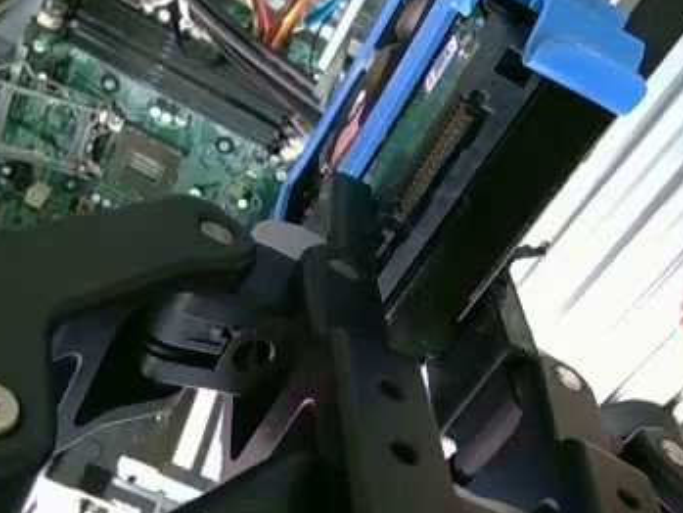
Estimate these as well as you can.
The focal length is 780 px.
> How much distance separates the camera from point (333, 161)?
approx. 18.7 cm
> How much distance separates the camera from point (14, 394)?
approx. 7.1 cm
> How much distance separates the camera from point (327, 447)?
approx. 8.2 cm
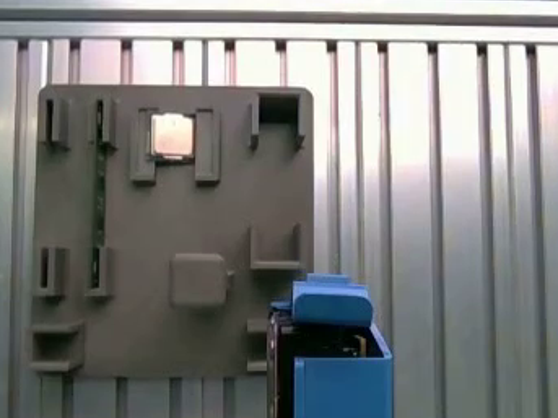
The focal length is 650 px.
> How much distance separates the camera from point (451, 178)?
approx. 49.6 cm
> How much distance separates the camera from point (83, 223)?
approx. 46.9 cm
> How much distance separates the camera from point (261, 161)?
approx. 48.3 cm
